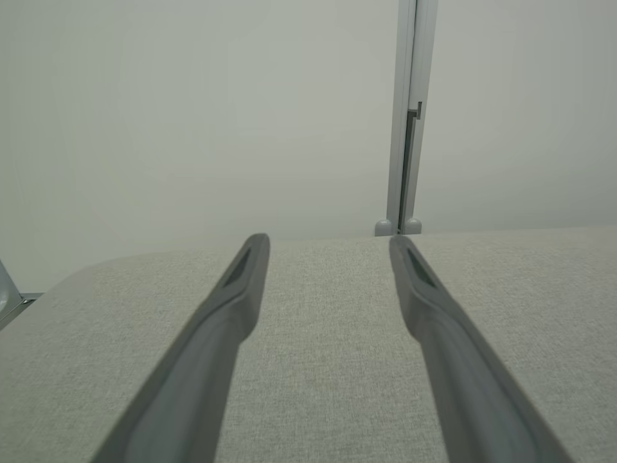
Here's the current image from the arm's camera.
### Can you tell how far the spot at pixel (x=269, y=25) is from the camera in millimeters? Leave out the unit.
558

### Could you estimate how far the spot at pixel (x=72, y=112) is from the camera in millimeters? Leave out the unit.
661

### What distance separates the spot at pixel (x=513, y=70) from the camera in millimeters? Leave out the unit.
561

